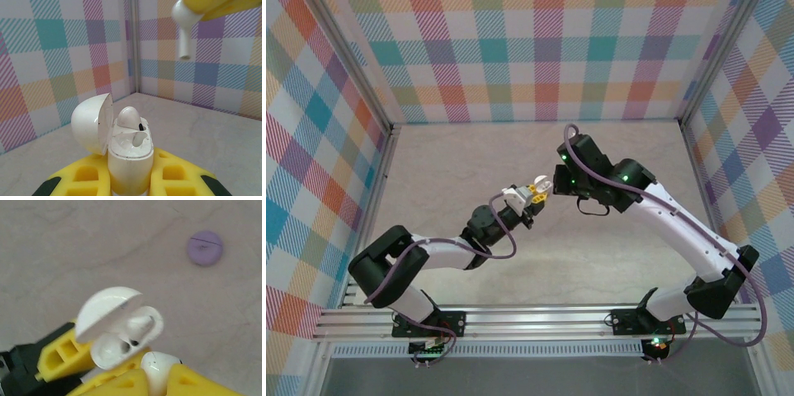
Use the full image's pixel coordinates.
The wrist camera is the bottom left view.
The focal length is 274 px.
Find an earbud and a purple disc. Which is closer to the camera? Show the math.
Earbud: at (159, 367), depth ≈ 9.0 cm
Purple disc: at (204, 248), depth ≈ 37.8 cm
Depths: 9.0 < 37.8
Closer to the camera: earbud
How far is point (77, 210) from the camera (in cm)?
49.4
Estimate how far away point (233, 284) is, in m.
0.375
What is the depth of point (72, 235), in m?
0.486
